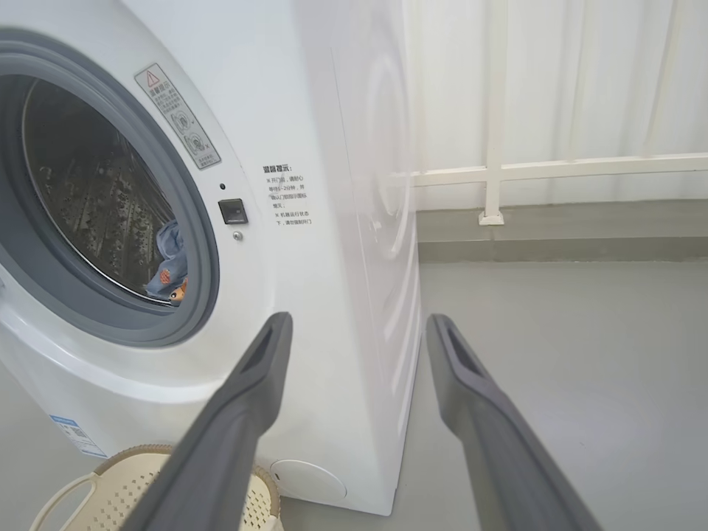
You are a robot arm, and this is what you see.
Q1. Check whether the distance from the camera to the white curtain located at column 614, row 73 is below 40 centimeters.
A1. No

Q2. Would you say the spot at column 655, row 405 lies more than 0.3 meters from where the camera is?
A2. Yes

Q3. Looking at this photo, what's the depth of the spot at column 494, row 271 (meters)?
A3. 1.077 meters

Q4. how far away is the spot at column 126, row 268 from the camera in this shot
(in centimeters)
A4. 53.7 centimeters

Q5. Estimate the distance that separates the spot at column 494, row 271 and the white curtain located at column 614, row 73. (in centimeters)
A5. 61.0 centimeters

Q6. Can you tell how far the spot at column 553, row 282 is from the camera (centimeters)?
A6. 98.7 centimeters

